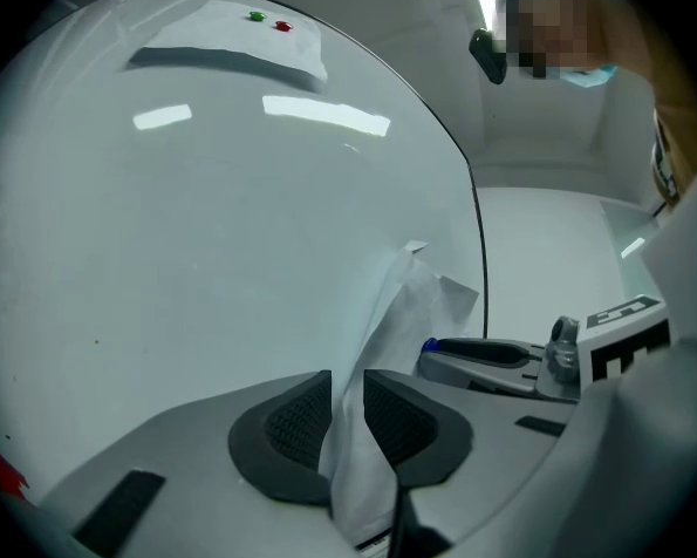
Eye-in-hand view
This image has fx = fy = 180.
Looking through the camera, the sheet at <401, 320> is about 0.147 metres away.
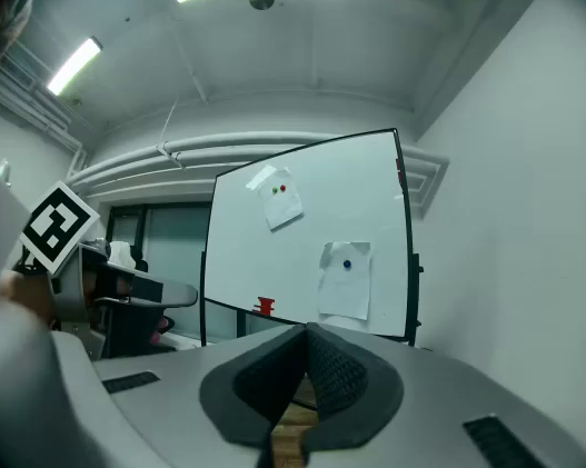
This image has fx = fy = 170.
Looking through the camera, the whiteboard at <254, 258> is about 0.869 metres away.
